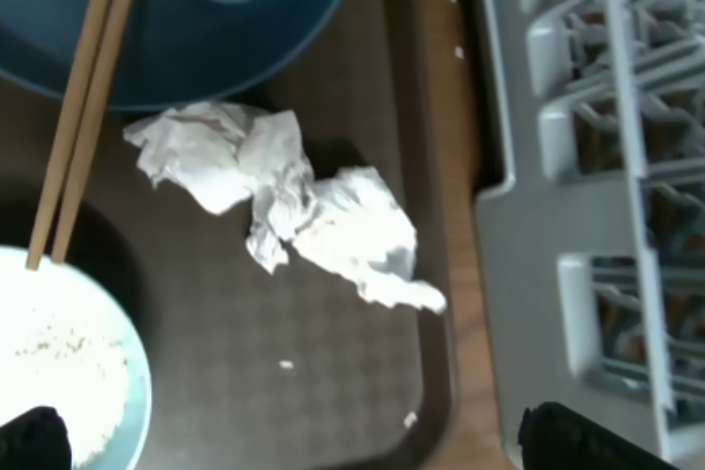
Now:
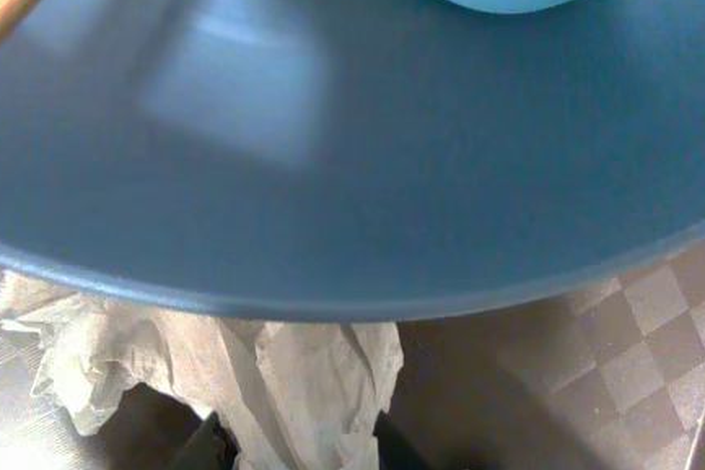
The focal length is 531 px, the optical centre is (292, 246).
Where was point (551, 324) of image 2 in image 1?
[317, 109]
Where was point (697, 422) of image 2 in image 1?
[393, 127]
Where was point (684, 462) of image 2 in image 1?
[395, 144]
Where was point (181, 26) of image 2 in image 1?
[136, 51]
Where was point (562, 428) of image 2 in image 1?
[340, 147]
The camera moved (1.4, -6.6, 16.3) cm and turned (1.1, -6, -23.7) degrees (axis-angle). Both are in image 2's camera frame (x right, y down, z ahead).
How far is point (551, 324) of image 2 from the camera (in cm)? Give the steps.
Same point in image 1: (317, 109)
Lens distortion: small
With the camera's turn undone = (317, 109) rotated by (-1.1, 6, 23.7) degrees = (423, 151)
Disparity in y = 151 - 324 = -173 px
Pixels from centre = 151 - 246 = -95 px
Depth = (focal length * move down - pixels from centre * move ahead) / disparity = (531 * (-6.6) - (-95) * 16.3) / (-173) = (-3504.6 - (-1548.5)) / (-173) = -1956.1 / (-173) = 11.3 cm
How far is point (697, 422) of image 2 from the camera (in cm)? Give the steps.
Same point in image 1: (393, 127)
Lens distortion: small
With the camera's turn undone = (393, 127) rotated by (-1.1, 6, 23.7) degrees = (489, 197)
Disparity in y = 197 - 422 = -225 px
Pixels from centre = 197 - 246 = -49 px
Depth = (focal length * move down - pixels from centre * move ahead) / disparity = (531 * (-6.6) - (-49) * 16.3) / (-225) = (-3504.6 - (-798.7)) / (-225) = -2705.9 / (-225) = 12.0 cm
